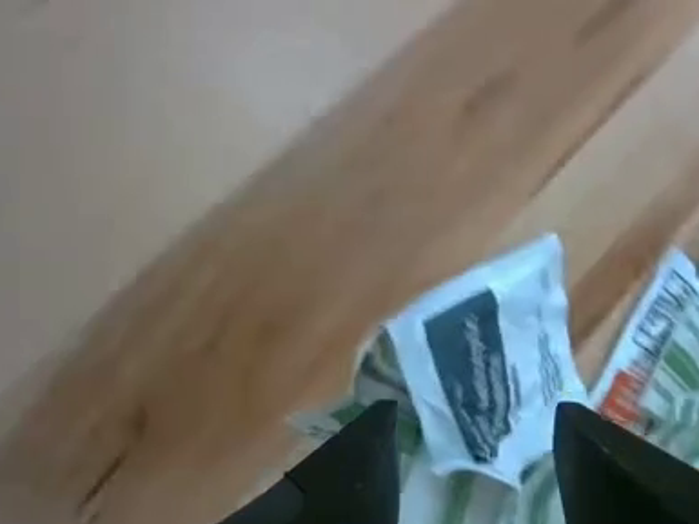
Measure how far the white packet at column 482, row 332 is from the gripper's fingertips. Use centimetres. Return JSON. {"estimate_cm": 2.4}
